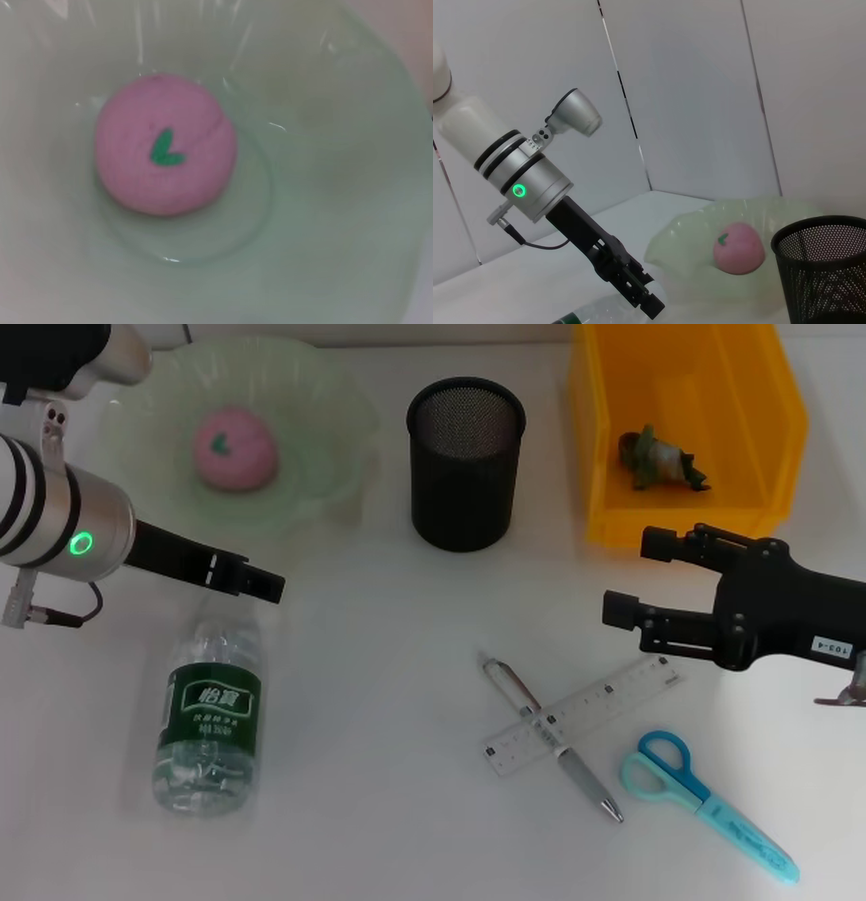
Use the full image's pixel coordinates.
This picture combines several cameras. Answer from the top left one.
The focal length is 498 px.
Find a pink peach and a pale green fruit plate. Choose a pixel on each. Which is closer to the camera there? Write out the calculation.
Pink peach: at (164, 156), depth ≈ 20.9 cm
Pale green fruit plate: at (351, 222), depth ≈ 24.8 cm
Comparison: 20.9 < 24.8
Closer: pink peach
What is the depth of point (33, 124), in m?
0.239
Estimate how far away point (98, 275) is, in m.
0.218
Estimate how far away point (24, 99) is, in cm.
23.4
